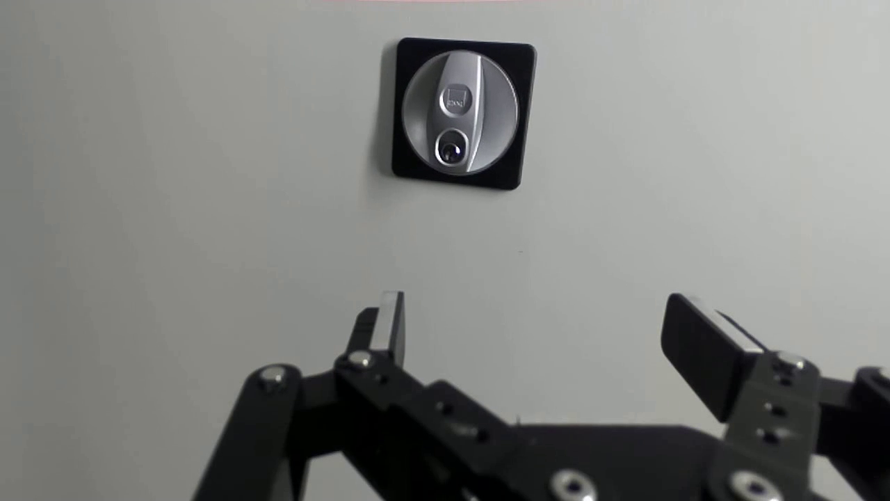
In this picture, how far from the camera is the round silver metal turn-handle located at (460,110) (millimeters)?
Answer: Its depth is about 306 millimeters.
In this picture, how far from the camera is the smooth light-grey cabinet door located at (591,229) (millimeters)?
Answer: Its depth is about 319 millimeters.
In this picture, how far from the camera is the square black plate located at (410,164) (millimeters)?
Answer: Its depth is about 335 millimeters.
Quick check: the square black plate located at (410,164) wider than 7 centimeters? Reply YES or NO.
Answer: YES
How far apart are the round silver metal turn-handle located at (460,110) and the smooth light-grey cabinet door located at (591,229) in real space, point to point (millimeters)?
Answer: The distance is about 117 millimeters.
